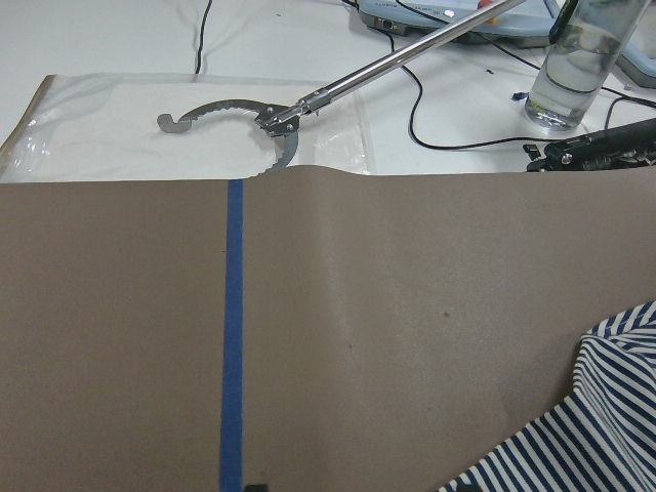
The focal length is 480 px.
Question: Say whether pixel column 230, row 37 sits closer to the lens than the metal reach-grabber at column 308, row 103 does.
Answer: No.

Question: I'm trying to tell which is farther from the camera, pixel column 258, row 15 or pixel column 298, row 98.
Answer: pixel column 258, row 15

Question: Which is further into the scene, pixel column 406, row 67 or pixel column 32, row 362?
Answer: pixel column 406, row 67

Question: How far from the camera would you say pixel column 70, row 41 is in metres? Number only.
Answer: 0.62

